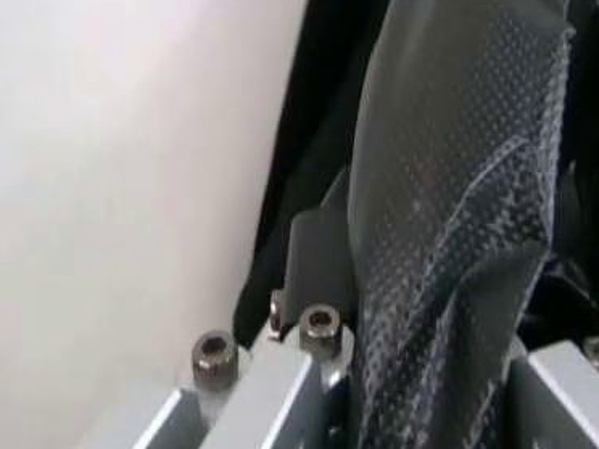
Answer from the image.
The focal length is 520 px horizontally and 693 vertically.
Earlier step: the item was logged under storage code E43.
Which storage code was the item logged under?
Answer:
Storage code E43
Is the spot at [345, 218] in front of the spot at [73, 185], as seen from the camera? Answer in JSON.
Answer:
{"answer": true}
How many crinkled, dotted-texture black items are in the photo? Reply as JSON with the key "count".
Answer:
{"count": 1}
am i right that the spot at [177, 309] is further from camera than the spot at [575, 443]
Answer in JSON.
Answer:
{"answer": true}
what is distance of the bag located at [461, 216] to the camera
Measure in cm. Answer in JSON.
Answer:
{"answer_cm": 9.0}
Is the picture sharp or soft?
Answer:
The picture is rather soft and slightly blurry.
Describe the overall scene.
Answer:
A close-up view shows metal gripper parts with socket-head screws along the bottom. A dark, wrinkled sheet with a dotted texture rises between them on the right. A smooth, pale surface fills the left side.
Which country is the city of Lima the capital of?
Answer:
Peru
